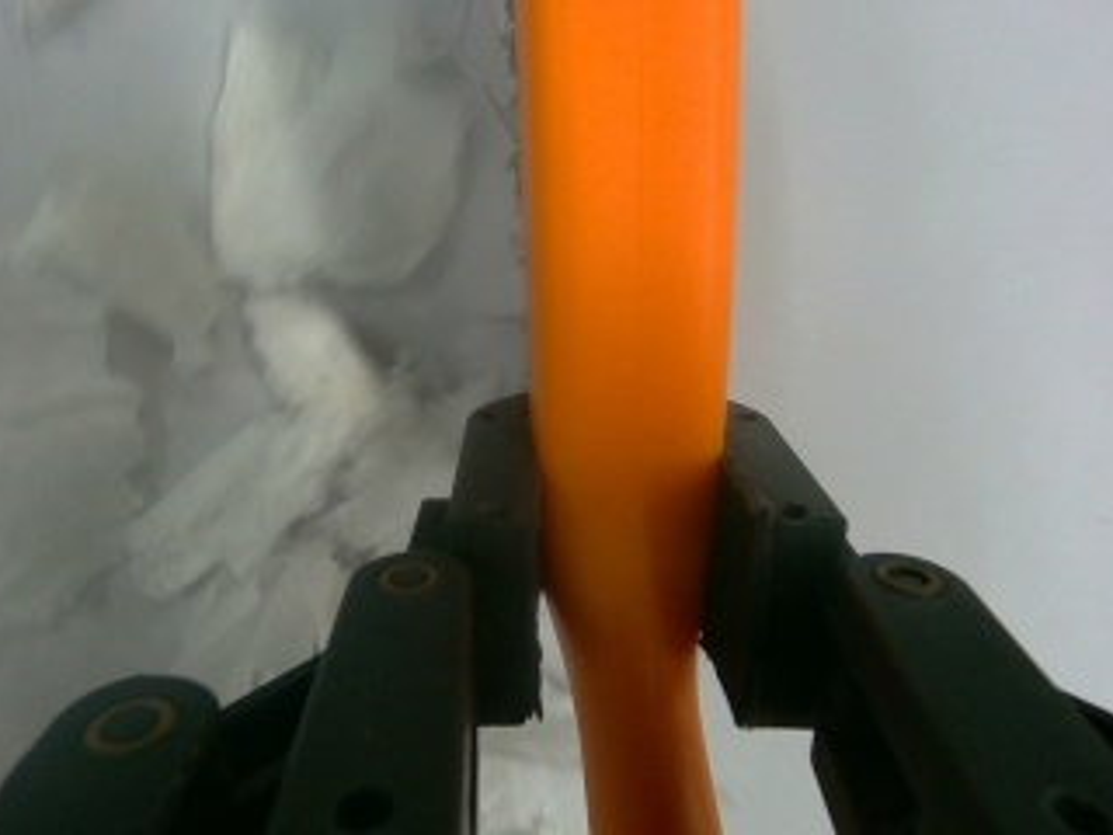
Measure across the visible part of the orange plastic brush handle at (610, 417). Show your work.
True size ≈ 2.1 cm
Endpoints: (533, 417), (721, 417)
Size in the image = 721 − 533 = 188 px
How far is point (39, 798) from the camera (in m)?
0.050
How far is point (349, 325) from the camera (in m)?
0.151
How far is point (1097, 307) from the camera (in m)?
0.205
